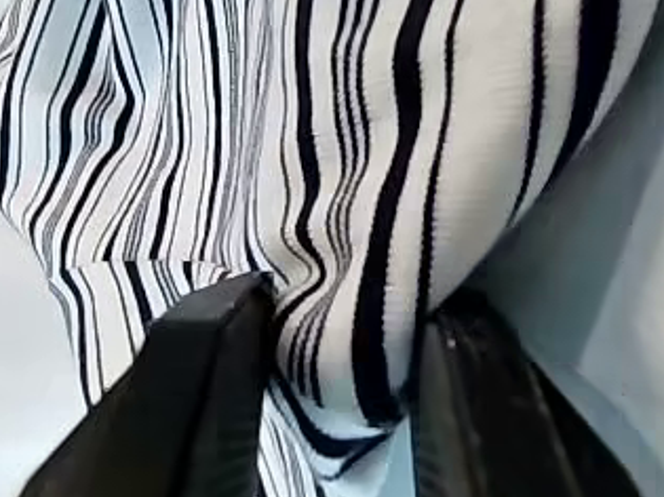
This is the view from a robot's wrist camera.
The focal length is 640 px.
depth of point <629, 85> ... 7.9 cm
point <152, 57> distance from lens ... 21.3 cm
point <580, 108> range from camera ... 7.6 cm
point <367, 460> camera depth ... 9.4 cm
